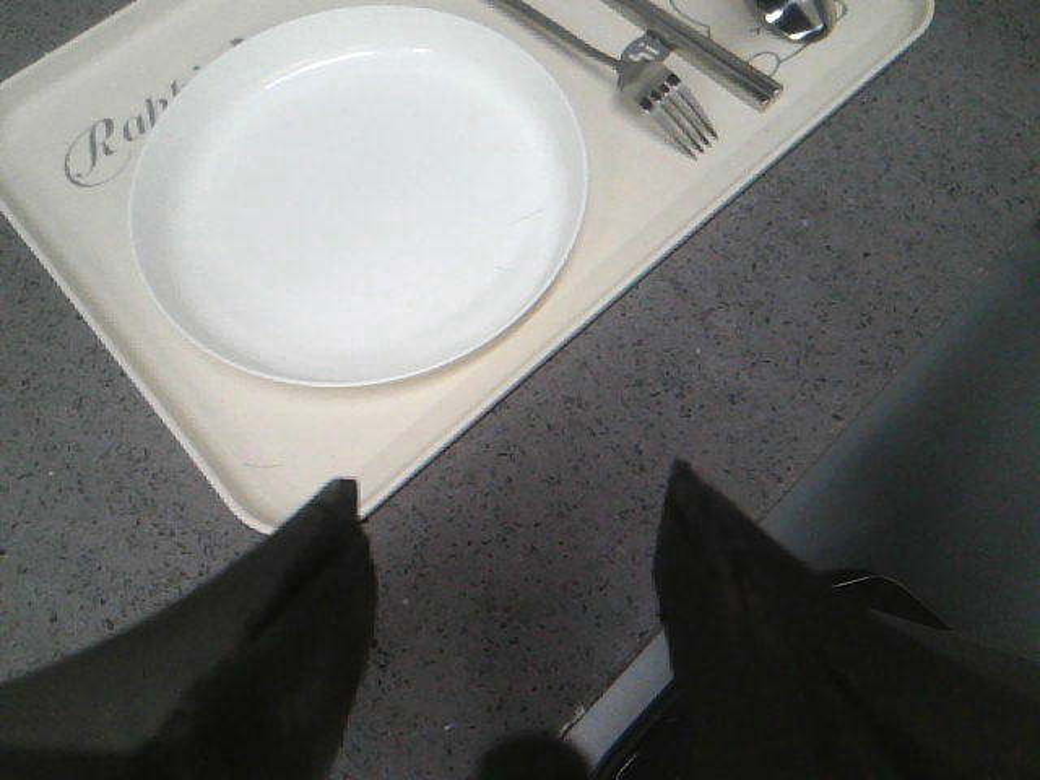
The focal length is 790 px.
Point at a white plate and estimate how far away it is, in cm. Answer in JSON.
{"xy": [359, 195], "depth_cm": 33.9}
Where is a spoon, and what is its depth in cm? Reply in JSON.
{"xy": [814, 25], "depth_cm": 36.8}
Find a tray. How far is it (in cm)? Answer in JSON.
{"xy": [265, 439], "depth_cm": 29.7}
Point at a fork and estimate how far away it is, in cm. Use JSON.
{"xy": [647, 82], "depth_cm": 33.9}
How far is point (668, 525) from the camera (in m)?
0.113
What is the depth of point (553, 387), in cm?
30.3
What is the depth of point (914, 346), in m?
0.303
